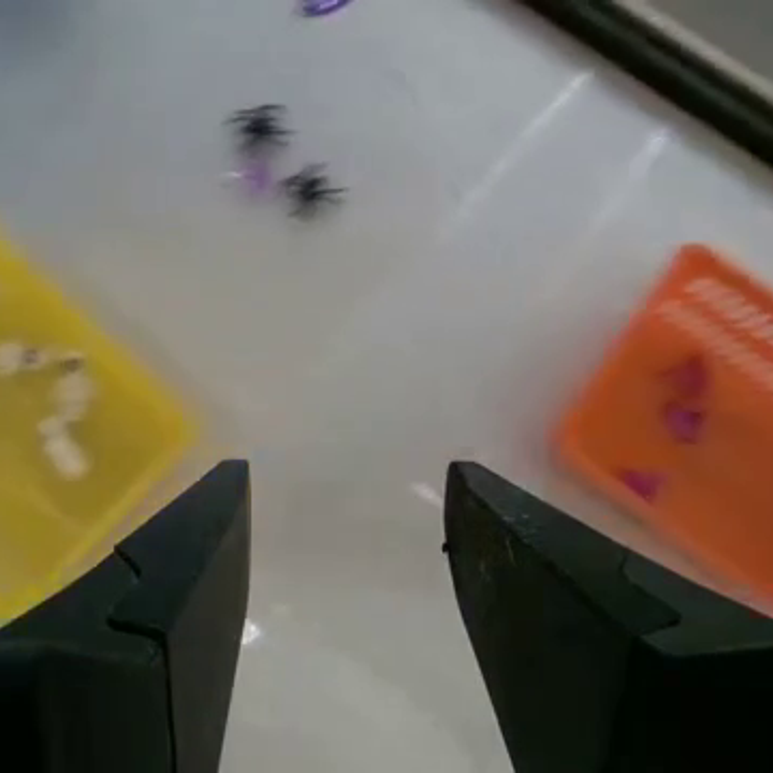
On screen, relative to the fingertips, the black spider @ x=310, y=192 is higher.
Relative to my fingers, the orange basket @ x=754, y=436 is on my right.
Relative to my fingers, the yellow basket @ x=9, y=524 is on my left.
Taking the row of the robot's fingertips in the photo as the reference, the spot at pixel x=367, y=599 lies below it.
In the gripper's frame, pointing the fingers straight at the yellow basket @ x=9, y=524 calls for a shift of 14.9 centimeters to the left and 12.5 centimeters down.
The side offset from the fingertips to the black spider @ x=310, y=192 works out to 0.5 centimeters to the left.
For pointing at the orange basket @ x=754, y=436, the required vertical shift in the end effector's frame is down.
